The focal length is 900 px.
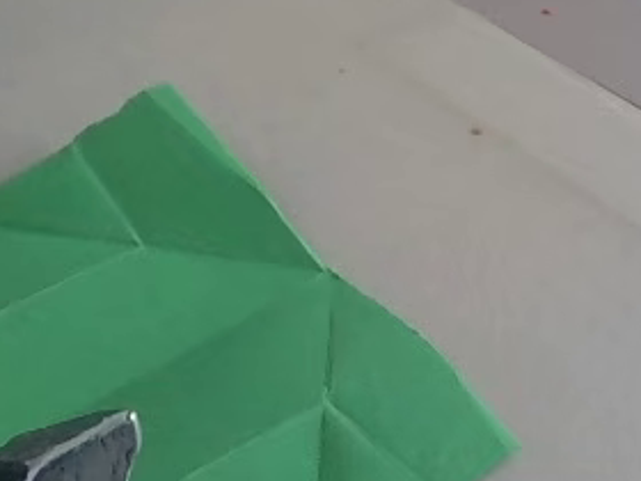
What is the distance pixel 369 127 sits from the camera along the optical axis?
279mm

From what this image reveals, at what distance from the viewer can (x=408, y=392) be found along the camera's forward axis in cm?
19.9

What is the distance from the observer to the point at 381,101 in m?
0.291

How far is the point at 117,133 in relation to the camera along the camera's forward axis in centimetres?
25.3

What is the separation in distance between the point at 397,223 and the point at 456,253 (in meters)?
0.019

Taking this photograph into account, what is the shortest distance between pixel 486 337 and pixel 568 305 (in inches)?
1.05

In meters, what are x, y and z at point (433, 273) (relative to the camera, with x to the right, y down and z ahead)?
(0.029, 0.009, 0.230)

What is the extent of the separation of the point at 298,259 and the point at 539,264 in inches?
2.53

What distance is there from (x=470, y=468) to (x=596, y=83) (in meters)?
0.173

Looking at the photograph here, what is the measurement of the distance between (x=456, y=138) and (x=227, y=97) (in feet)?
0.235

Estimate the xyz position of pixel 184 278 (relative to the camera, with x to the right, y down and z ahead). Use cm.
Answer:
(-3.3, 1.0, 22.1)

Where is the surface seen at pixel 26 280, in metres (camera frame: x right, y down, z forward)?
(-0.070, 0.010, 0.218)

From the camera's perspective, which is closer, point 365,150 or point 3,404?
point 3,404

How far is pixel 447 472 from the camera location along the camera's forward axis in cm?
18.4

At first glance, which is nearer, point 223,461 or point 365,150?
point 223,461

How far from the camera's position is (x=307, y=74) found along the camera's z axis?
0.299 m

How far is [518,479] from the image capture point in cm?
18.4

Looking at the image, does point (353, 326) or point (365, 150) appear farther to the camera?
point (365, 150)

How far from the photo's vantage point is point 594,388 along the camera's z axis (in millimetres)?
205

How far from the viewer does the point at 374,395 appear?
198 millimetres

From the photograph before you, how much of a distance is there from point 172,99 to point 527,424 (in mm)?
137
